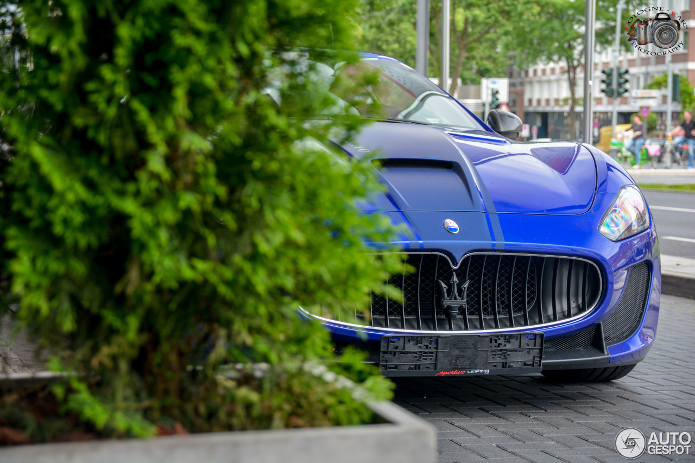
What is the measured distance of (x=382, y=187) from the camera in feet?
7.01

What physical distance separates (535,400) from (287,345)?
271cm

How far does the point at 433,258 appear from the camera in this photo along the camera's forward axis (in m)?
3.77

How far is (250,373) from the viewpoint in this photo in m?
2.11

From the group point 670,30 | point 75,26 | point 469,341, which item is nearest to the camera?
point 75,26

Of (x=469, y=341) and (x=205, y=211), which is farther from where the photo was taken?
(x=469, y=341)

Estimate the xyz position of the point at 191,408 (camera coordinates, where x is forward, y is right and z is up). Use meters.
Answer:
(2.02, -0.36, -0.41)

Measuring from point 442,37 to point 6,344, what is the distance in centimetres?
1712

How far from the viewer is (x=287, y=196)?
1.95m

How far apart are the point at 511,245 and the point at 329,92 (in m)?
1.93

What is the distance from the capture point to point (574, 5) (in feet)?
160

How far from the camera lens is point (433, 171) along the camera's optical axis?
4.10 m

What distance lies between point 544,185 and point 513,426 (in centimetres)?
116

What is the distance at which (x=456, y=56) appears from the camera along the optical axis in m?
48.1

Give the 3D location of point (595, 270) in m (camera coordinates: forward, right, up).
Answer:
(4.05, 1.14, -0.18)

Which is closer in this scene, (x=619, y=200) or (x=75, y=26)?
(x=75, y=26)

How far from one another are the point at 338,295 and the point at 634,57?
248 feet

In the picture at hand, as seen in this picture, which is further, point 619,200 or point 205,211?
point 619,200

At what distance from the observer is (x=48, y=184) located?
1824mm

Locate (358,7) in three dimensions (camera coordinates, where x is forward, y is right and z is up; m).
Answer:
(2.07, 0.03, 0.53)

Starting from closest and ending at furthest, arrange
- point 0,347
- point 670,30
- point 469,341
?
point 469,341
point 0,347
point 670,30

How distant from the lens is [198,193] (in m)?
1.91

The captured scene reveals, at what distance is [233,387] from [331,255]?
1.28ft
